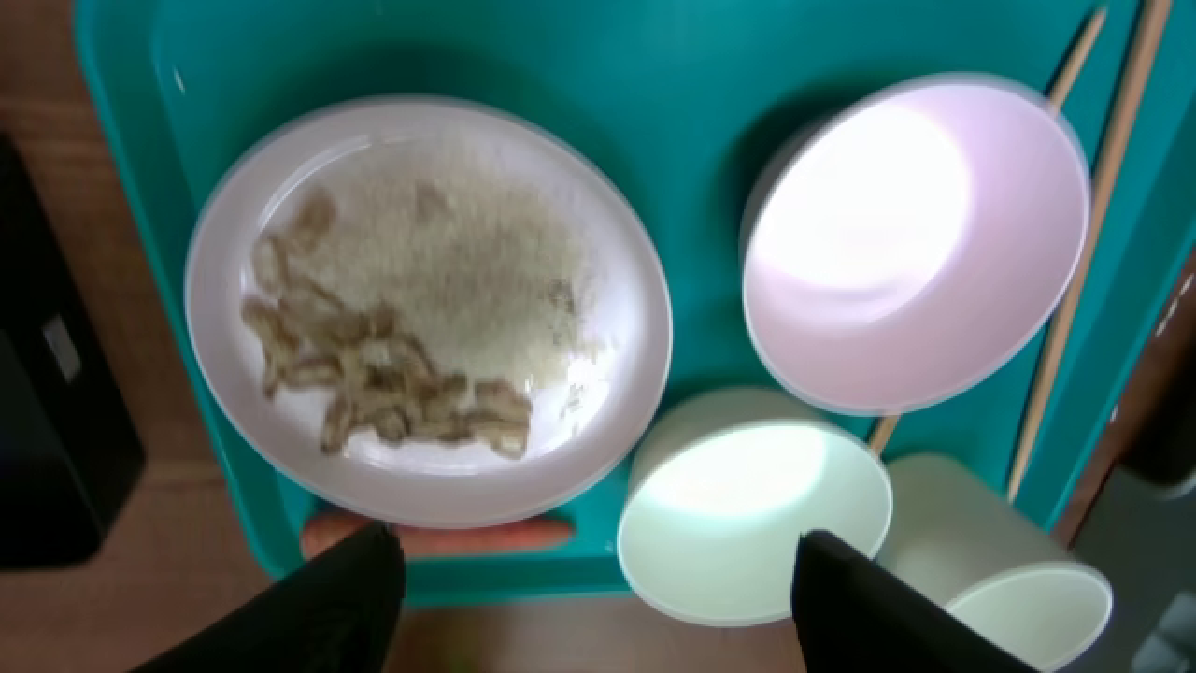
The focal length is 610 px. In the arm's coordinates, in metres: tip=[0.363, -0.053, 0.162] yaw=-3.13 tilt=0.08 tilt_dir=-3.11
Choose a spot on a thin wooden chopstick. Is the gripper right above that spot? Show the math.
Thin wooden chopstick: pixel (1118, 143)
Going straight down, the gripper lands at: (566, 247)
Gap right in the picture ~ 0.217 m
Gap up in the picture ~ 0.038 m
Picture right, in the arm's axes = (cos(yaw), sin(yaw)) = (cos(-3.13), sin(-3.13)) = (-1.000, -0.012)
Picture up, in the arm's axes = (-sin(yaw), cos(yaw)) = (0.012, -1.000)
Move = gap right * picture right + gap up * picture up = 0.217 * (-1.000, -0.012) + 0.038 * (0.012, -1.000) = (-0.217, -0.041) m
New position = tip + move = (0.363, -0.053) + (-0.217, -0.041) = (0.146, -0.094) m
Distance to move = sqrt((-0.217)**2 + (-0.041)**2) = 0.221 m
Lined up (within 0.02 m)? 0.221 >= 0.02, so no
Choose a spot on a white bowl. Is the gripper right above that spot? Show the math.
White bowl: pixel (421, 485)
Going straight down, the gripper lands at: (566, 247)
Gap right in the picture ~ -0.069 m
Gap up in the picture ~ -0.114 m
Picture right, in the arm's axes = (cos(yaw), sin(yaw)) = (cos(-3.13), sin(-3.13)) = (-1.000, -0.012)
Picture up, in the arm's axes = (-sin(yaw), cos(yaw)) = (0.012, -1.000)
Move = gap right * picture right + gap up * picture up = -0.069 * (-1.000, -0.012) + (-0.114) * (0.012, -1.000) = (0.068, 0.115) m
New position = tip + move = (0.363, -0.053) + (0.068, 0.115) = (0.431, 0.062) m
Distance to move = sqrt(0.068**2 + 0.115**2) = 0.134 m
Lined up (within 0.02 m)? 0.134 >= 0.02, so no
